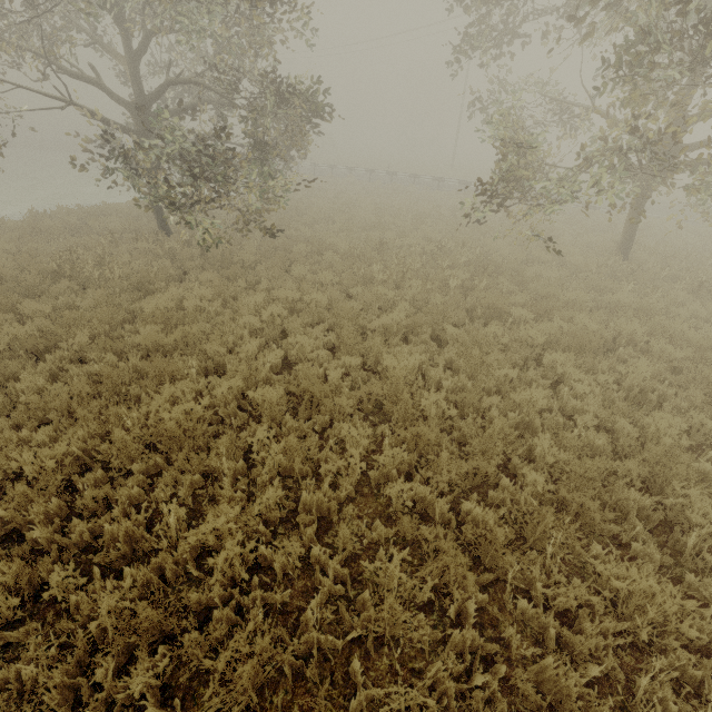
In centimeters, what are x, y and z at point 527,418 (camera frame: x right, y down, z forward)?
(265, 97, 550)

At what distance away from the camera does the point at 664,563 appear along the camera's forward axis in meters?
3.89

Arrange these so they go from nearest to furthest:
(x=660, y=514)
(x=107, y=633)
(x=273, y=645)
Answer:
(x=273, y=645) < (x=107, y=633) < (x=660, y=514)

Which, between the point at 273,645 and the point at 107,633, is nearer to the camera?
the point at 273,645

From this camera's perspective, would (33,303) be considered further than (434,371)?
Yes

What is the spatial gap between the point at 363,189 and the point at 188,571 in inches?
967

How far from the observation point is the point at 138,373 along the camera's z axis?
6.39m

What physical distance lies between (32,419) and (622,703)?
24.2ft

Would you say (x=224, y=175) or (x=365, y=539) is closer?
(x=365, y=539)

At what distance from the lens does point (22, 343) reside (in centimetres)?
642

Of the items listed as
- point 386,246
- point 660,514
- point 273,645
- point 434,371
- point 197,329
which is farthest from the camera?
point 386,246

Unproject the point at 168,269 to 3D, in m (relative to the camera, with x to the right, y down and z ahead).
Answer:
(-5.25, -2.41, 9.96)

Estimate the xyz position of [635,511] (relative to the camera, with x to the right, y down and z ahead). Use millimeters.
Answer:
(3263, 1810, 4152)

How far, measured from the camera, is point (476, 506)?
13.2 ft

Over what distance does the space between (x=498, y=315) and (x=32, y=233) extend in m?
16.1

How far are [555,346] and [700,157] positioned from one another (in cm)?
423

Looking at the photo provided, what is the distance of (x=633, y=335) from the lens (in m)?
7.66

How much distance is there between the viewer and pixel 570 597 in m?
3.28

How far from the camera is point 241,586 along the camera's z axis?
11.9ft

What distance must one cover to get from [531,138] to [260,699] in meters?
10.6

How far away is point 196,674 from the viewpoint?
3.04 meters

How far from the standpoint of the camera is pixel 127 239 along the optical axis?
12.7 meters
